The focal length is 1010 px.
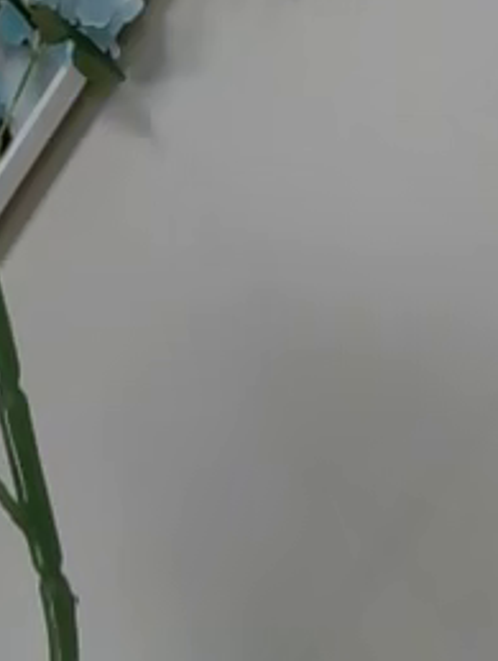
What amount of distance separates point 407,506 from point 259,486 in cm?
10.5

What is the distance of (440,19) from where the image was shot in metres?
0.620

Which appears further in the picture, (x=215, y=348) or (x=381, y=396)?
(x=215, y=348)

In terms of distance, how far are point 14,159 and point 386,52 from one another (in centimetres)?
35.5

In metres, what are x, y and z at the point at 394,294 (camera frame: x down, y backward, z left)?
(-0.021, -0.572, -0.083)

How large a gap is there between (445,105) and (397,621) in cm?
29.6

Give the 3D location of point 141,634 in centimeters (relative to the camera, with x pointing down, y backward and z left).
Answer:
(18.5, -61.9, 6.5)

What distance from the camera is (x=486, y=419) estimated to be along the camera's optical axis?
0.506 m

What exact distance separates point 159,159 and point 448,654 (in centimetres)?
43.9

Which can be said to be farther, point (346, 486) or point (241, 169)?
point (241, 169)

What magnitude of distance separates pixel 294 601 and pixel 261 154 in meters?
0.305

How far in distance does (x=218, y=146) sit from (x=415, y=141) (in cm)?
17.8

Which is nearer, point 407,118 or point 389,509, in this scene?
point 389,509

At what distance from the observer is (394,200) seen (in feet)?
1.953

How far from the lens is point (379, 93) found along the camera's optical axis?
63.3 cm

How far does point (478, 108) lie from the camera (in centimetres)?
57.5

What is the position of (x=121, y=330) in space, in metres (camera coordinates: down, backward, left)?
(-0.001, -0.731, 0.092)

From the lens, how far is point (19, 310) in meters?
0.834

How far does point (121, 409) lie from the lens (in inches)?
27.60

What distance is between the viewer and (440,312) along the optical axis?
0.547 metres

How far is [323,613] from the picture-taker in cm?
53.4
